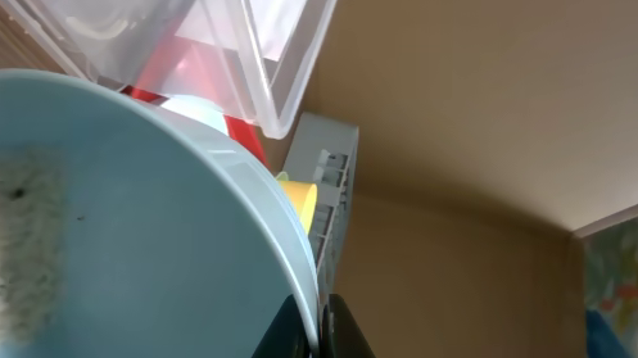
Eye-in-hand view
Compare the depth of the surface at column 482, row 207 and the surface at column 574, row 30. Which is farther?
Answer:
the surface at column 482, row 207
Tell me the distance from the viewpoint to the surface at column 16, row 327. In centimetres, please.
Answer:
about 11.9cm
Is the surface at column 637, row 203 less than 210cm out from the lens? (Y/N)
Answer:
Y
